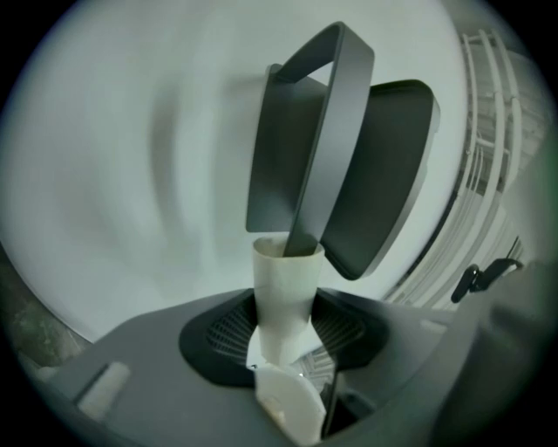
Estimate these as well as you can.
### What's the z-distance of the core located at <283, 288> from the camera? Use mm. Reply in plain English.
I'd say 68 millimeters.

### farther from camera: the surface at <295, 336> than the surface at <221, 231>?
no

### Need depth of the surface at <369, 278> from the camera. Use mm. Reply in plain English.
358 millimeters or so.

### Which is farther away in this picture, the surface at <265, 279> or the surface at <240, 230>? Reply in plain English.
The surface at <240, 230> is the farther one.

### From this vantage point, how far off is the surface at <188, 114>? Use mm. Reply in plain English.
Approximately 68 millimeters.

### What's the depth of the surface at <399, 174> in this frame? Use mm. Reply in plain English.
Estimated at 66 millimeters.

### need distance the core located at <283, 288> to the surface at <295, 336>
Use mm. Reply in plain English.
It's about 49 millimeters.

